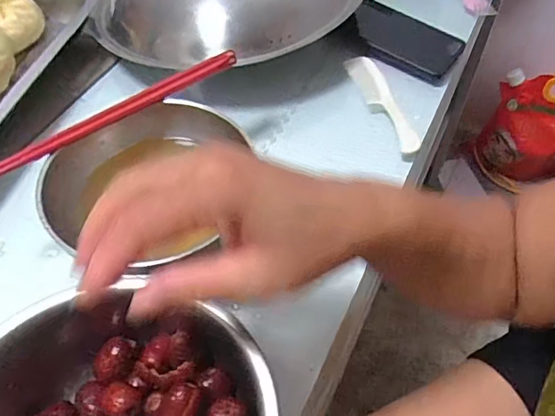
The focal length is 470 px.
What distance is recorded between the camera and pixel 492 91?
994 millimetres

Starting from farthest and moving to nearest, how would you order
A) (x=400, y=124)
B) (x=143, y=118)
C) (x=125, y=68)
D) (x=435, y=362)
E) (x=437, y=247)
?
1. (x=435, y=362)
2. (x=125, y=68)
3. (x=400, y=124)
4. (x=143, y=118)
5. (x=437, y=247)

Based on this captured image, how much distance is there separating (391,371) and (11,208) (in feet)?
2.182

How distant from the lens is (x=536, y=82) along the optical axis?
84.6 cm

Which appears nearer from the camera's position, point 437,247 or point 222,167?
point 222,167

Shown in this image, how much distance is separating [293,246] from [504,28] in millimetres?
970

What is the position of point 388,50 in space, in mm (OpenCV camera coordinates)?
(129, -181, 538)

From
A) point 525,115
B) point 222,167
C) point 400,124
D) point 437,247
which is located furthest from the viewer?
point 525,115

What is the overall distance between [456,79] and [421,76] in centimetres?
4.2

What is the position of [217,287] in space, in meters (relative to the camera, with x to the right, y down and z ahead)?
(-0.026, 0.036, 0.218)

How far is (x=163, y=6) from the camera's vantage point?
0.505m

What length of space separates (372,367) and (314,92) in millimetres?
542

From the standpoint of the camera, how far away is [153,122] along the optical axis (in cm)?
41.0

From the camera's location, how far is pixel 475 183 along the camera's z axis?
3.603 feet

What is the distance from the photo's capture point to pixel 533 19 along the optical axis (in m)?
0.977

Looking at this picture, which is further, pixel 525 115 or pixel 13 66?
pixel 525 115

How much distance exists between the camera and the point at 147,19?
20.51 inches

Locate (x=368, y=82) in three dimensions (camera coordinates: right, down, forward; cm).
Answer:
(10.2, -13.9, 51.5)

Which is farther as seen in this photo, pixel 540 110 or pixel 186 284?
pixel 540 110

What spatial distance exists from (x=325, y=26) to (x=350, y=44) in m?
0.056

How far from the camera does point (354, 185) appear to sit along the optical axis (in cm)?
24.3

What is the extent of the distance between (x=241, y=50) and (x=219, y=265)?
1.106ft

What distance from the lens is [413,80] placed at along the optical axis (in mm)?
524
